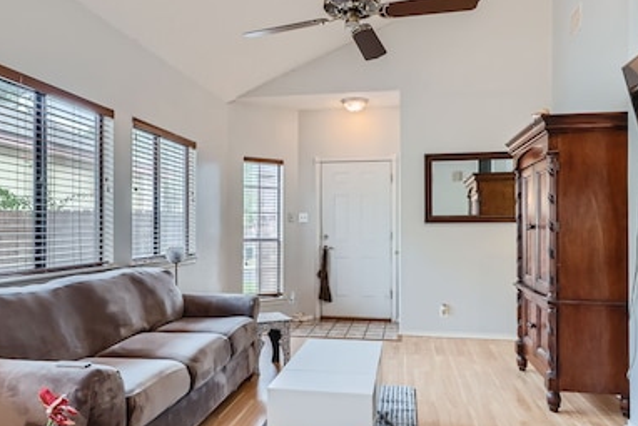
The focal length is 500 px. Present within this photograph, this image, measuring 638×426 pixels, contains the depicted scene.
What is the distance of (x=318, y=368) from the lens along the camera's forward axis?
2.56 metres

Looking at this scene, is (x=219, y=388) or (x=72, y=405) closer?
(x=72, y=405)

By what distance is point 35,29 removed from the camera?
9.09 feet

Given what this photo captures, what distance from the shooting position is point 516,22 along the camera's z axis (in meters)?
4.90

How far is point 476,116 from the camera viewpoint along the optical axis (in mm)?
5019

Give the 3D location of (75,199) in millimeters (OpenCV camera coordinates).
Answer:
(-1605, -87, 3262)

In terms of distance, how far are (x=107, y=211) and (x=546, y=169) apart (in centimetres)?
303

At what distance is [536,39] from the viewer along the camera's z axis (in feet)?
16.0

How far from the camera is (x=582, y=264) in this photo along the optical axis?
10.1ft

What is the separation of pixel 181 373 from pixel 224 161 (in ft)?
10.9

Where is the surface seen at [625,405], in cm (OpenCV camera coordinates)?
(186, 117, 302)

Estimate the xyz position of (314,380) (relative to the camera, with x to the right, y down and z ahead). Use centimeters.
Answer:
(-2, 80, 237)

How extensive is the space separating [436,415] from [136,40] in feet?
11.0

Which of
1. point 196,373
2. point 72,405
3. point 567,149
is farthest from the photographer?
point 567,149

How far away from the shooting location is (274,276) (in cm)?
601

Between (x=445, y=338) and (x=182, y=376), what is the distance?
3250mm

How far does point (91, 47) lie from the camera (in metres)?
3.25

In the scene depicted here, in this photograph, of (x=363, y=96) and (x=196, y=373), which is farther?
(x=363, y=96)

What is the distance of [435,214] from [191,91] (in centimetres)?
270

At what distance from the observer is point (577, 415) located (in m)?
3.10

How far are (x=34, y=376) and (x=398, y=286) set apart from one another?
4.43 metres

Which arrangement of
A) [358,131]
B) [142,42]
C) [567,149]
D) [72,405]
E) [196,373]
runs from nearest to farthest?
[72,405]
[196,373]
[567,149]
[142,42]
[358,131]

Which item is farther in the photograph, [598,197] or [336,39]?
[336,39]
